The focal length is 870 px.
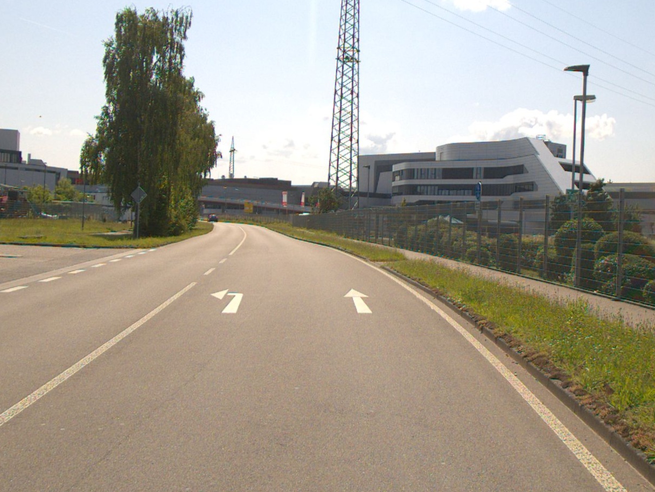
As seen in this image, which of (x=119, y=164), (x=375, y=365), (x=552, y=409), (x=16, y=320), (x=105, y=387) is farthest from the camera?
(x=119, y=164)

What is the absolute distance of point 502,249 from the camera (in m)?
26.8

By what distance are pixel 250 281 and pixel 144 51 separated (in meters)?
38.1

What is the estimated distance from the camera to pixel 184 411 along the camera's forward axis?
6980 millimetres

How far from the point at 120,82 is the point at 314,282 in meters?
38.9

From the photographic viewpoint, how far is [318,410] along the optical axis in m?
7.05

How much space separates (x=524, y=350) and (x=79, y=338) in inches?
217

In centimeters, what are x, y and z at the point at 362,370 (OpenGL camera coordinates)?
(35, -119, -875)

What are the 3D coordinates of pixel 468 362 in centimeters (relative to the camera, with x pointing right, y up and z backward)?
(153, -120, -945)

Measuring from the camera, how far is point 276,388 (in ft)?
26.1

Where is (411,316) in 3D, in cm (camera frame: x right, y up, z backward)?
(132, -105, -1371)

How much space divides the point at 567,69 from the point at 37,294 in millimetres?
12696

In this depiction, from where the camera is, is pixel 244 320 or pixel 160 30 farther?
pixel 160 30

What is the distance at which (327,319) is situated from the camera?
43.8 ft

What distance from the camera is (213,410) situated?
7.03 meters

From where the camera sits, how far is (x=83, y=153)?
5819 cm

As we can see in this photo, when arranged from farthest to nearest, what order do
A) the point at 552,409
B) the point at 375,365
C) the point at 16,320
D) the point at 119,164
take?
the point at 119,164
the point at 16,320
the point at 375,365
the point at 552,409

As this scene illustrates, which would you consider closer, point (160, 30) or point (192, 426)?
point (192, 426)

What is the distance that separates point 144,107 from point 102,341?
46743 mm

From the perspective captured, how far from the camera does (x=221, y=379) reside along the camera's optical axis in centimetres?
838

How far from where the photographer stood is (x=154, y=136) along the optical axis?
55.8 m

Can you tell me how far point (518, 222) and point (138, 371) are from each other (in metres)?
17.9
